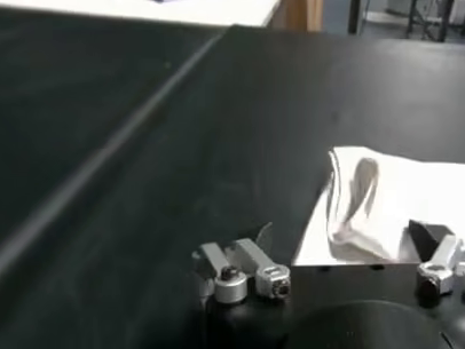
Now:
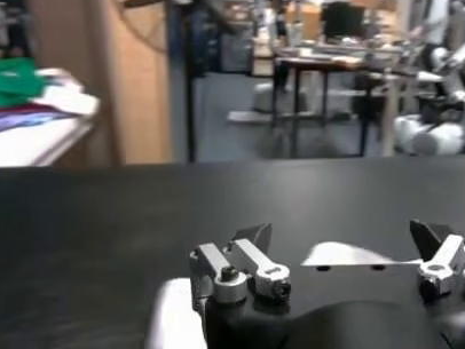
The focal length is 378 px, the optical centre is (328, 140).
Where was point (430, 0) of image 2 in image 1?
out of view
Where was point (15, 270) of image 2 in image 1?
[316, 117]
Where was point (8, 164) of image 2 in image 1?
[245, 24]
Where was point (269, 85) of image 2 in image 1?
out of view
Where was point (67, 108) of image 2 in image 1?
out of view
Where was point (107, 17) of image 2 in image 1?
out of view
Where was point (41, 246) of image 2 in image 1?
[326, 99]
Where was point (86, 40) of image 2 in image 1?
out of view
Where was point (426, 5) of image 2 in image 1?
out of view
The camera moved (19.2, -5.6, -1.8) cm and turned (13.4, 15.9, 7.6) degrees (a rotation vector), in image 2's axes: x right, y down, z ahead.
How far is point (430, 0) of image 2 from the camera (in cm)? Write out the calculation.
Match in image 1: out of view, so can't triangulate
Estimated depth ≈ 276.6 cm
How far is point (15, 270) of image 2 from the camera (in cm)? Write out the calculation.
Match in image 1: (316, 117)
Lens distortion: small
Without the rotation = (316, 117) rotated by (-13.4, -15.9, -7.6) degrees = (209, 217)
Disparity in x = 209 − 15 = 194 px
Pixels from centre = 209 − 328 = -119 px
Depth = (focal length × move right − pixels from centre × move ahead) ÷ disparity = (378 × 19.2 − (-119) × (-1.8)) ÷ 194 = (7257.6 − 214.2) ÷ 194 = 7043.4 ÷ 194 = 36.3 cm
